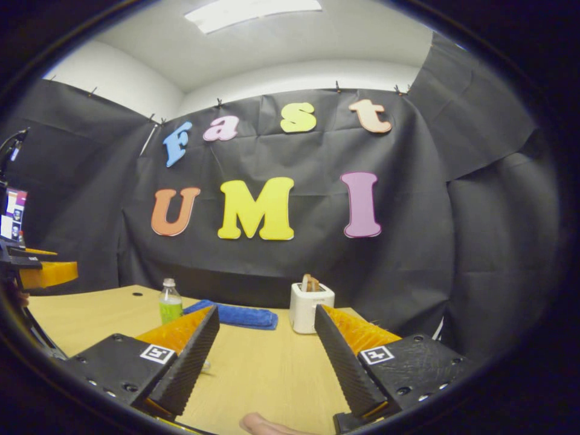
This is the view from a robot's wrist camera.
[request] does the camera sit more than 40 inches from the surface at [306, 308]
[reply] No
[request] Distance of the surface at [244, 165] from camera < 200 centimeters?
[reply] Yes
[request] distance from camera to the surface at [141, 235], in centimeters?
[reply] Around 86.9 centimeters
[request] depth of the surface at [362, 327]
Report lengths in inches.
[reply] Around 4.1 inches
